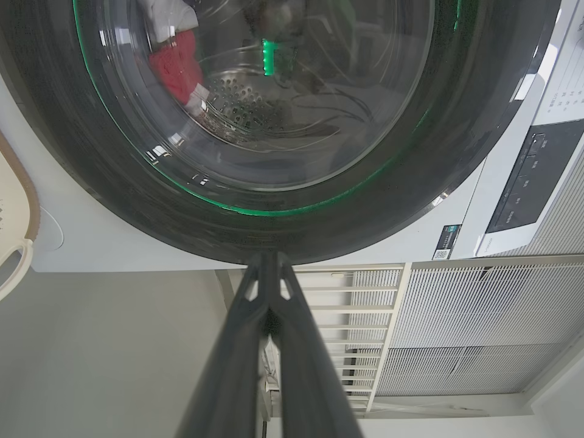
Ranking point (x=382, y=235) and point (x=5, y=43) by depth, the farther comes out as point (x=382, y=235).
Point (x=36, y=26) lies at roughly 22.5 cm from the camera.
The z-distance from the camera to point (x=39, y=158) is 32.9 cm.
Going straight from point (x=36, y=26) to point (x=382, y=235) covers 40.7 cm.
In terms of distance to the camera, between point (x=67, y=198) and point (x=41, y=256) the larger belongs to point (x=41, y=256).
